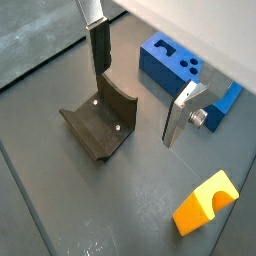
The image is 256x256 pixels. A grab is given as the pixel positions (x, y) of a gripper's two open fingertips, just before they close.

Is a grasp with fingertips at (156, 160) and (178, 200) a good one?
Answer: No

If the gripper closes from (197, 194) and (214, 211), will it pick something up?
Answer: No

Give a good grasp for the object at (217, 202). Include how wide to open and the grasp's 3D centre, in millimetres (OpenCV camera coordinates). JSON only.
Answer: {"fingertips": [[184, 179], [230, 229]], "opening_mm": 69, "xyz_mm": [110, 76, 210]}

